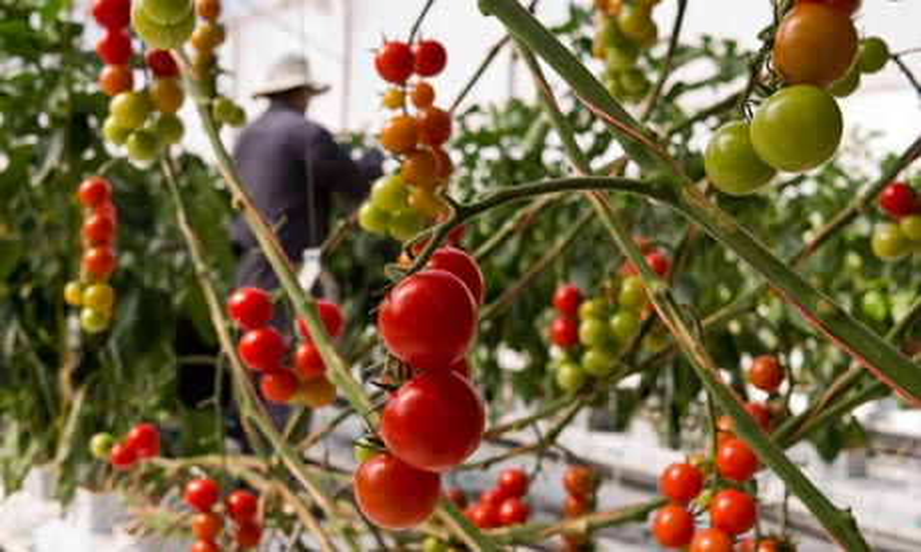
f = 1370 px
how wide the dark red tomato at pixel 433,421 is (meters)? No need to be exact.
Approx. 0.03 m.
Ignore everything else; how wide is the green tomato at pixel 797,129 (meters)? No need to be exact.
Approx. 0.03 m.
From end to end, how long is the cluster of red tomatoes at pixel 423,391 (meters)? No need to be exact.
Approx. 0.09 m.
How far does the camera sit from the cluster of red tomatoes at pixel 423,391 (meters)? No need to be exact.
Approx. 0.43 m.
